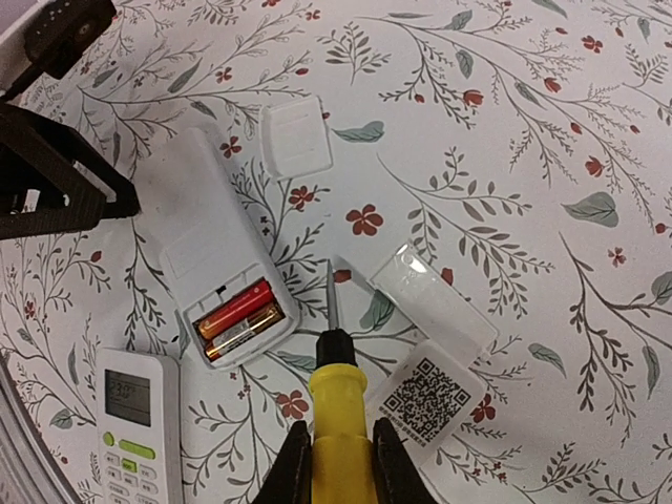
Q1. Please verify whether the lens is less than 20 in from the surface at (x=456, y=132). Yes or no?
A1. Yes

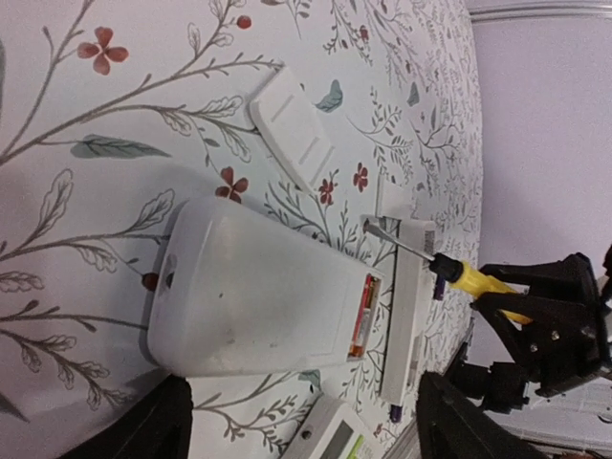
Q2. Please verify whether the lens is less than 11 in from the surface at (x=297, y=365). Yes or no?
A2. Yes

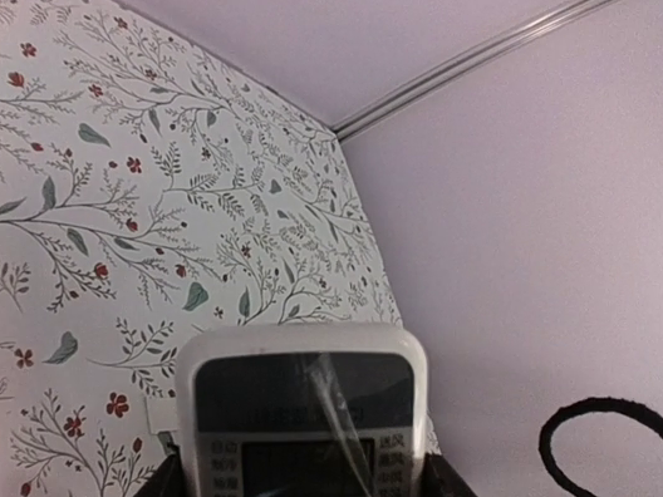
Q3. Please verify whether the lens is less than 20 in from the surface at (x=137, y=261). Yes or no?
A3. Yes

